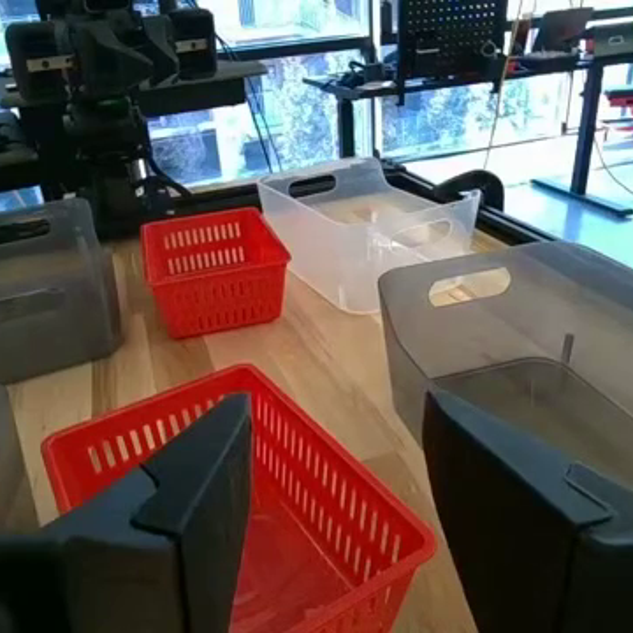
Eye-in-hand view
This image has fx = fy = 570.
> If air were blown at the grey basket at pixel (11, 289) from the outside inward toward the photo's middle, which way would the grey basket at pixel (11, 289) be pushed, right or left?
Right.
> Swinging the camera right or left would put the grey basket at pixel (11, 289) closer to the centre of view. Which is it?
Left.
